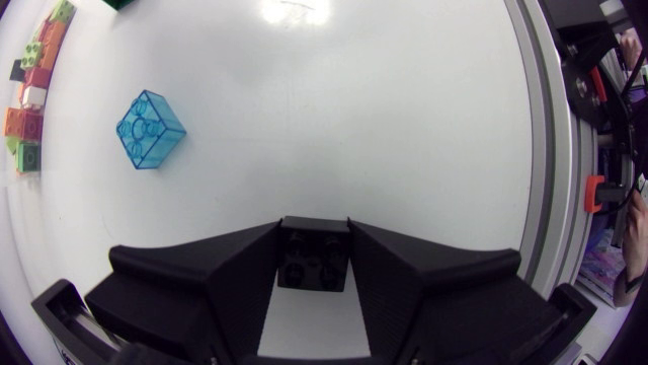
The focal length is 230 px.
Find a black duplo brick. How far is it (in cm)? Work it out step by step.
Position in the image: (315, 263)
Opposite edges: (281, 251), (349, 257)
Apparent size = √((349 − 281)² + (257 − 251)²) = 68 px
Actual size ≈ 2.9 cm
Distance from the camera = focal length × actual size / apparent size = 230 × 2.9 / 68 = 9.8 cm
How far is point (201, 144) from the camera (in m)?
0.114
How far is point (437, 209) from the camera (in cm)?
11.4
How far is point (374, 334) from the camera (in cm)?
6.1
